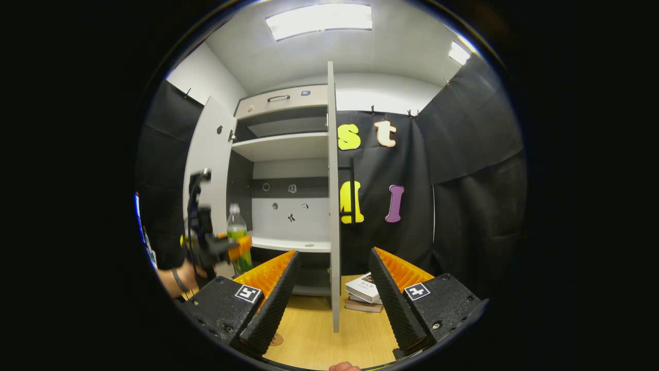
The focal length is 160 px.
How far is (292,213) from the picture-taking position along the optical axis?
2.572 feet

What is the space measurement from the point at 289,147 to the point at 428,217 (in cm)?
101.1

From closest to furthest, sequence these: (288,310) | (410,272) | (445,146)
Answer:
(410,272) → (288,310) → (445,146)

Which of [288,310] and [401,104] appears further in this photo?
[401,104]

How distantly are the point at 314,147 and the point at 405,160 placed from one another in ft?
2.275

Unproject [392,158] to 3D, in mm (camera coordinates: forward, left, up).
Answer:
(972, -427, 301)

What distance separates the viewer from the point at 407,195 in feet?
3.145

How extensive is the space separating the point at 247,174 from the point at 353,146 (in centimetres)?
69.9

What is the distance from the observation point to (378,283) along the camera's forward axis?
106 mm

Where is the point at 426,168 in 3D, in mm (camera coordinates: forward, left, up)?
(949, -703, 245)

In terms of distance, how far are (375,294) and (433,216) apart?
0.815 m

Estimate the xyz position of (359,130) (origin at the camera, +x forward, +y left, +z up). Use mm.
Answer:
(990, -210, 542)

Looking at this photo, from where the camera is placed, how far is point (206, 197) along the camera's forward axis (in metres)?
0.456

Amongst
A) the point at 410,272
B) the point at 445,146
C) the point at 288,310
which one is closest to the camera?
the point at 410,272

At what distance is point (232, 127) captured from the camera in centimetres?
55.5

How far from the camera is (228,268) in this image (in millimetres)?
509

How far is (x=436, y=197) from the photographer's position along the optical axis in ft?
2.997

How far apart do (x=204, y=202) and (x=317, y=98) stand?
65.2cm

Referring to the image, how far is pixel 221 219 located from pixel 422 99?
188.2 centimetres

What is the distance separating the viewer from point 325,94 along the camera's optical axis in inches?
19.97

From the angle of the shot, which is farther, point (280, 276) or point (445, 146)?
point (445, 146)

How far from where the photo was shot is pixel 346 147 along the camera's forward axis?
3.249 feet
